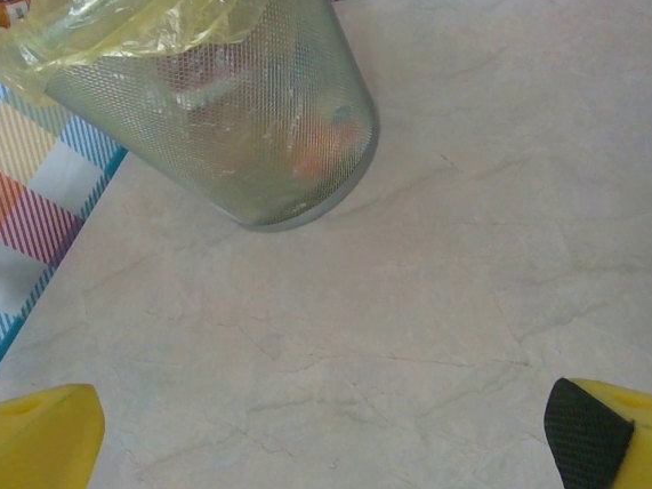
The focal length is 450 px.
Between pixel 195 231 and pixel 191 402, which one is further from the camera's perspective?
pixel 195 231

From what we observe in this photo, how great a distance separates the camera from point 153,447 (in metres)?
0.427

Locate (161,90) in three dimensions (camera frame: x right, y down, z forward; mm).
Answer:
(-110, -103, 294)

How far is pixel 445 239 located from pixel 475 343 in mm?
93

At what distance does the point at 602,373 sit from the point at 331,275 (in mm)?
224

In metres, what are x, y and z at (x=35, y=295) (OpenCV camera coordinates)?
(-0.449, 0.079, 0.681)

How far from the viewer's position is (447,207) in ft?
1.317

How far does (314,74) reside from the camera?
1.169ft

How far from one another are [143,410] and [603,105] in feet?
1.684

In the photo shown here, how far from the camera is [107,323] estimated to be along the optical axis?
0.538m

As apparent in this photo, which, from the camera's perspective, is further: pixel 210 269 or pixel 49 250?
pixel 49 250

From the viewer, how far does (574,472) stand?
0.085m

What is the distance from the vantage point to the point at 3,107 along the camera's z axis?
606 mm

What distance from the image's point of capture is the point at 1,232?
626mm

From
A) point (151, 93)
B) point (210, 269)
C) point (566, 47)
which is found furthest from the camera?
point (210, 269)

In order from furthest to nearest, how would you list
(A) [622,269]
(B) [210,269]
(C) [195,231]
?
(C) [195,231] > (B) [210,269] > (A) [622,269]

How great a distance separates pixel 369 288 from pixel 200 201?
27.2 centimetres

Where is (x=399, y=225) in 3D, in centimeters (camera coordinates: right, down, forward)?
(6.7, -1.8, 41.5)

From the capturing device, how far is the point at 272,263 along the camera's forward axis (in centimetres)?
46.4

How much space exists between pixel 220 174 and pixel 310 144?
8.1cm

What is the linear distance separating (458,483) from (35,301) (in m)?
0.663

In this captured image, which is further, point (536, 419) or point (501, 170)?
point (501, 170)

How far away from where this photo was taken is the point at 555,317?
1.057 feet
